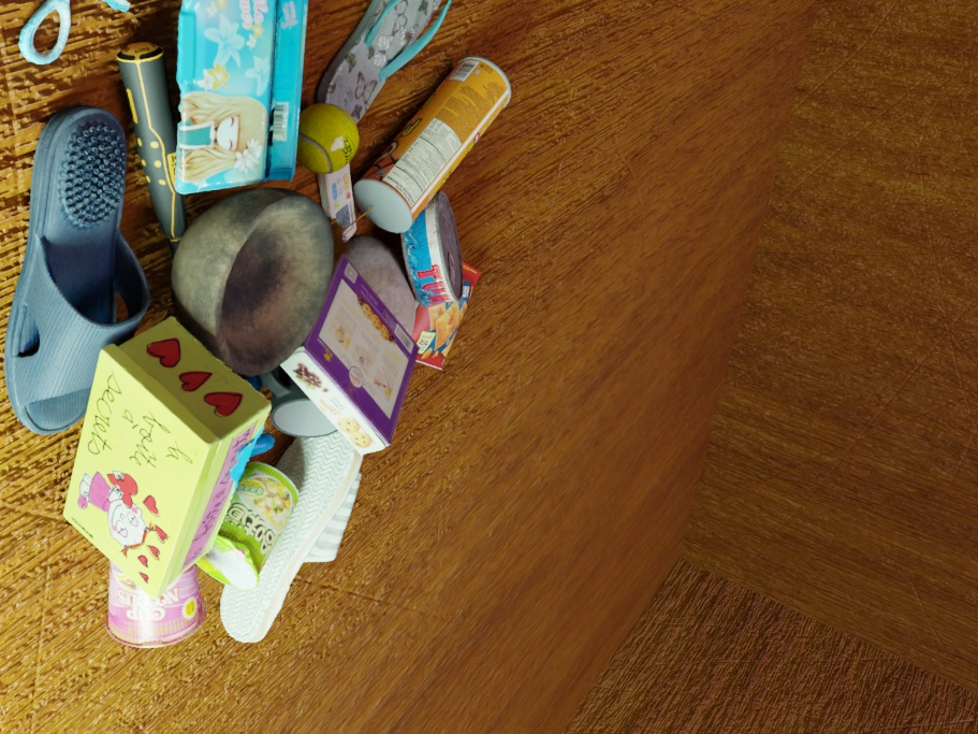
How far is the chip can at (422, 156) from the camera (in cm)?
109.6
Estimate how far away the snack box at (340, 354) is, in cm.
98.5
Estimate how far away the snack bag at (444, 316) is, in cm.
128.5
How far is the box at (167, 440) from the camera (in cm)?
81.2
